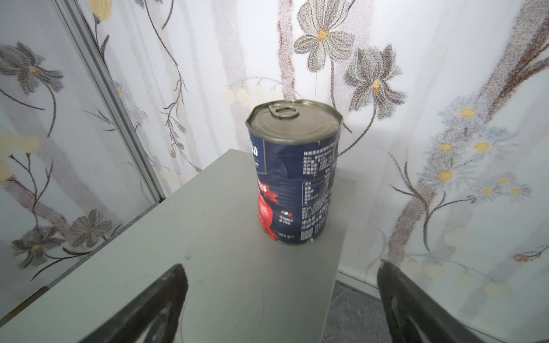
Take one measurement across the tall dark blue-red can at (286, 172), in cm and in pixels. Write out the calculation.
Real size ≈ 12.3 cm
Opposite edges: (277, 240), (297, 100)
Apparent size = √((297 - 277)² + (240 - 100)²) = 141 px
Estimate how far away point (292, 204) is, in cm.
15.5
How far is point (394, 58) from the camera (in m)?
0.28
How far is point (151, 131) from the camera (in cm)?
60.2
